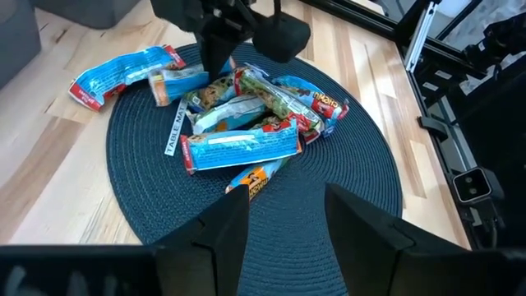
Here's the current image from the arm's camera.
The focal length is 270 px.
Q: Which half, top or bottom, does the thin white strip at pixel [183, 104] occupy after the frame is given a three-quarter turn clockwise?
A: Bottom.
Q: If the thin white strip were pushed a little toward the right edge of the frame, would it get farther from the centre?
A: No.
